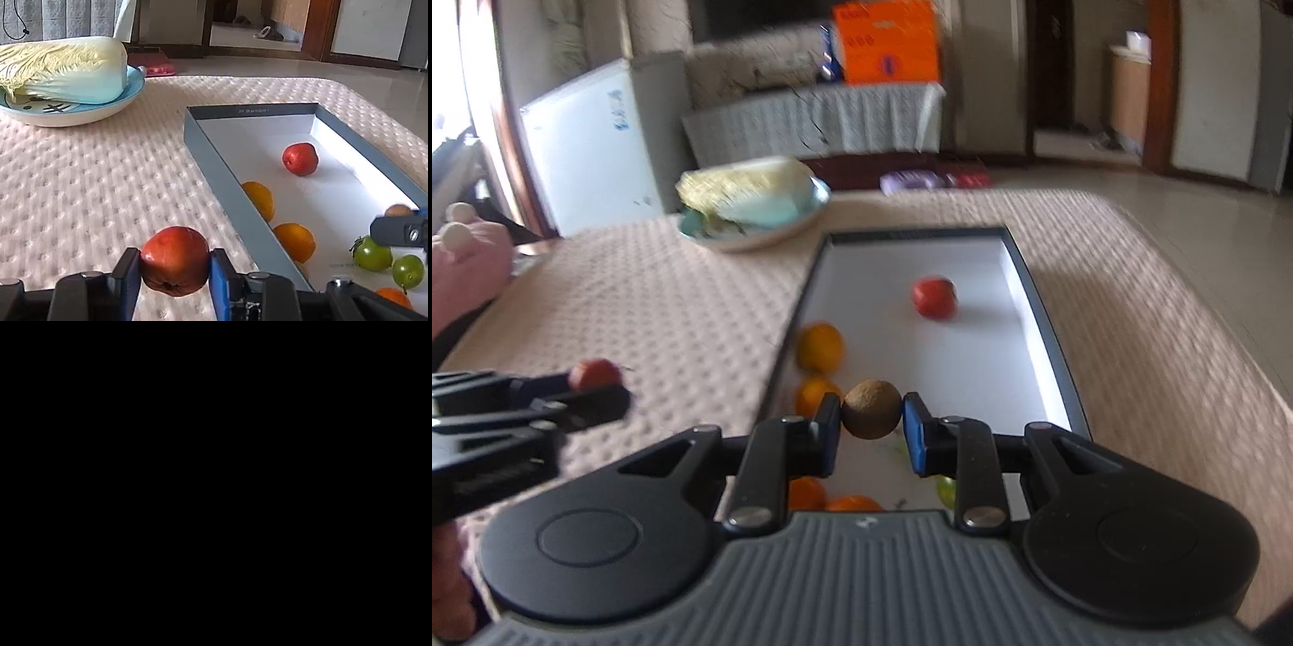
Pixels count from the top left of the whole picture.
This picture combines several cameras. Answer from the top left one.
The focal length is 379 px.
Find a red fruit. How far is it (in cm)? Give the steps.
Position in the image: (300, 157)
Opposite edges: (296, 143), (304, 177)
Span in the image = √((304 − 296)² + (177 − 143)²) = 35 px
Actual span ≈ 3.4 cm
Distance from the camera = focal length × actual span ÷ span in the image = 379 × 3.4 ÷ 35 = 36.8 cm
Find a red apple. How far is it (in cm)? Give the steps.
Position in the image: (174, 265)
Opposite edges: (174, 226), (174, 297)
Span in the image = 297 − 226 = 71 px
Actual span ≈ 2.8 cm
Distance from the camera = focal length × actual span ÷ span in the image = 379 × 2.8 ÷ 71 = 14.9 cm
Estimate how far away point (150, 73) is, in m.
1.892
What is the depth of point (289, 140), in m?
0.425
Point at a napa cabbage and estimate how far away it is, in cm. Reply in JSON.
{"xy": [52, 74], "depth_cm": 42.2}
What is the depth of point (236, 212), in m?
0.291
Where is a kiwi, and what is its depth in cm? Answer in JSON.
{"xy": [398, 211], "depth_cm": 19.9}
